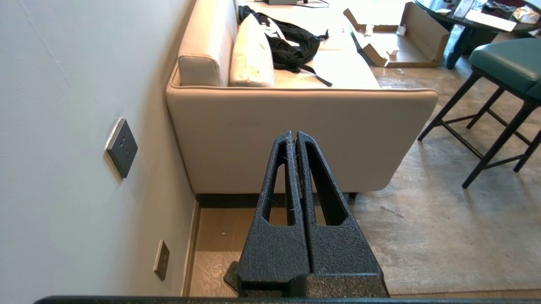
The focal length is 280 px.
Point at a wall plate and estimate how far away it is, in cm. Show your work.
Location: (162, 256)
Edge pixels: (158, 276), (165, 243)
Apparent size = √((165 - 158)² + (276 - 243)²) = 34 px
Physical size ≈ 8.7 cm
Depth = focal length · physical size / apparent size = 280 · 8.7 / 34 = 71.6 cm
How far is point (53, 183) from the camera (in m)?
0.35
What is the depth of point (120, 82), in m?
0.53
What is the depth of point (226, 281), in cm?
107.1
